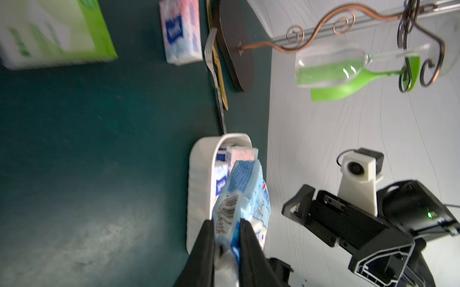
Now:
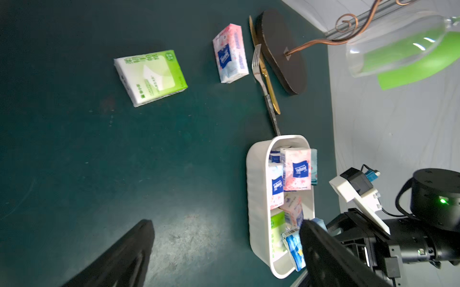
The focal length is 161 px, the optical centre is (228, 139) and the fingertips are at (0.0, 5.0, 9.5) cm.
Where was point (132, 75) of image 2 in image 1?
out of view
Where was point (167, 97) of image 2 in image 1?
[79, 65]
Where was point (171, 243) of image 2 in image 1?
[76, 274]
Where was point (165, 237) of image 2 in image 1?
[67, 268]
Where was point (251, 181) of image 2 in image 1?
[193, 182]
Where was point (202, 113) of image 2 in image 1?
[137, 97]
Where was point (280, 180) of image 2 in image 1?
[224, 180]
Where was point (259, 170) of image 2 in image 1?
[204, 169]
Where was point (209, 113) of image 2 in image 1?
[147, 98]
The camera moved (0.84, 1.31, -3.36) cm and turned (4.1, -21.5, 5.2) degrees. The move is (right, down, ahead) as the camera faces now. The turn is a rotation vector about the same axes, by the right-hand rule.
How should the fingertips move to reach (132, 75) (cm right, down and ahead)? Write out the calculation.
Same point in image 1: out of view, so can't triangulate
Depth by eye ≈ 18.6 cm
Right of the camera ≈ -11.1 cm
Down from the camera ≈ -7.0 cm
From the fingertips = (right, down, depth) - fingertips = (-11.1, -7.0, 18.6) - (0.0, 5.0, 9.5) = (-11.1, -12.0, 9.1) cm
Between the fingers? no
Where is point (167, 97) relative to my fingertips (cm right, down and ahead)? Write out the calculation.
Same point in image 1: (79, 65)
Lens distortion: small
Corrected for the turn = (79, 65) rotated by (-4.1, 21.5, -5.2) degrees = (163, 101)
Parallax in x = 163 - 167 = -4 px, too small to triangulate
Depth by eye ≈ 23.6 cm
Right of the camera ≈ -9.0 cm
Down from the camera ≈ -5.8 cm
From the fingertips = (right, down, depth) - fingertips = (-9.0, -5.8, 23.6) - (0.0, 5.0, 9.5) = (-9.0, -10.8, 14.1) cm
Between the fingers? no
